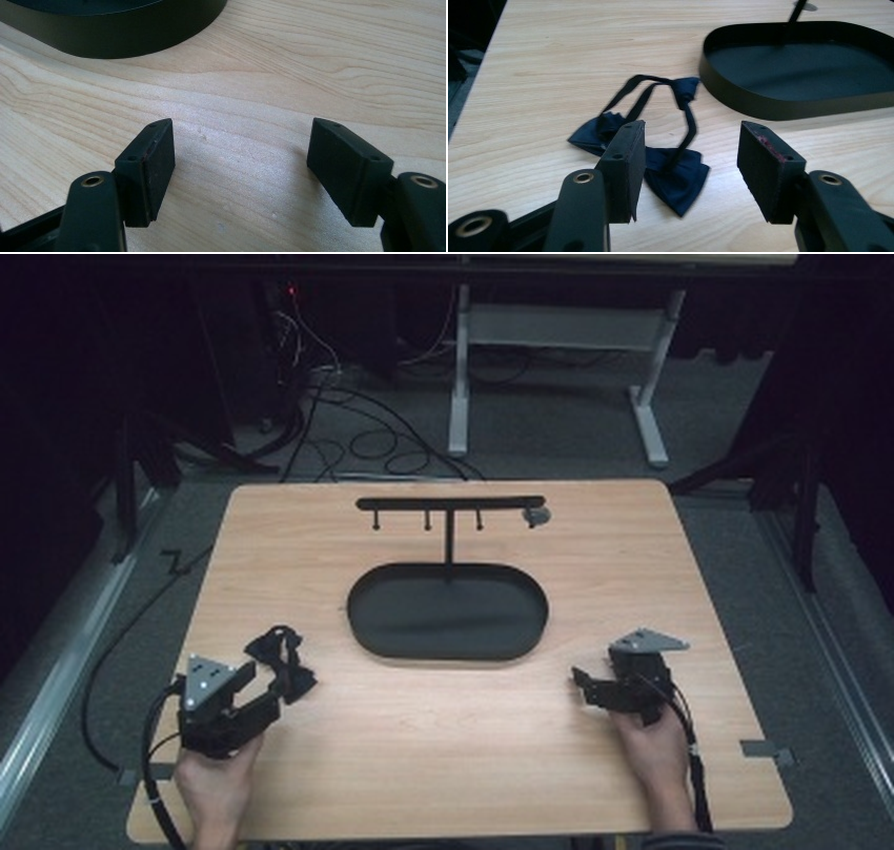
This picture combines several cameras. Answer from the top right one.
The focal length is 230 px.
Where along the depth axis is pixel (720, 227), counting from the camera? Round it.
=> 0.16 m.
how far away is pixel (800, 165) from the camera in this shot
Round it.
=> 0.07 m.
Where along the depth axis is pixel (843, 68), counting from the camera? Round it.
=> It's 0.31 m away.
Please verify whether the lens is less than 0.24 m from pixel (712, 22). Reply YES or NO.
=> NO
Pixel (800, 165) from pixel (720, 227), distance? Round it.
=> Estimated: 0.11 m.
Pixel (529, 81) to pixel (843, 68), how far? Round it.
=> Around 0.40 m, point to point.
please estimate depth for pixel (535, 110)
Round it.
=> Around 0.22 m.
